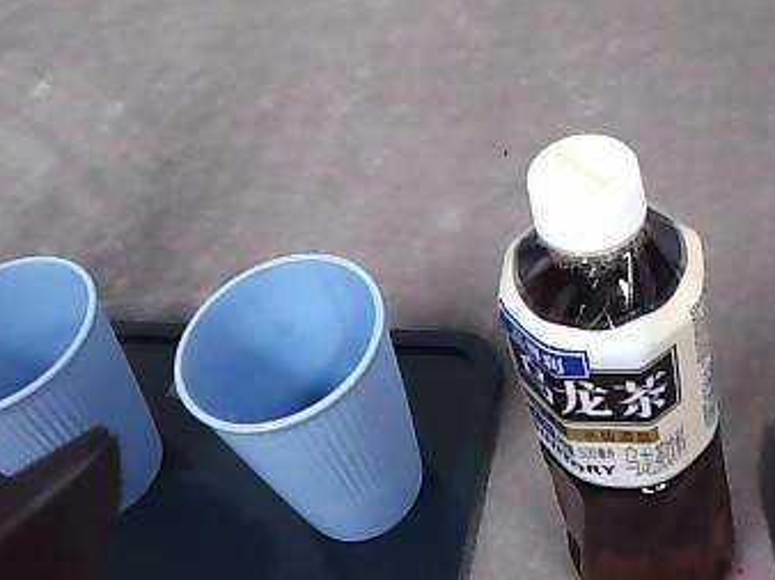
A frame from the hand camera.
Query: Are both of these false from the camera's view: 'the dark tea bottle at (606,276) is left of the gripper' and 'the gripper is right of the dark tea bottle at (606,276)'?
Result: yes
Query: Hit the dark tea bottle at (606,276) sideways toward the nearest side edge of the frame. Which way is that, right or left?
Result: right
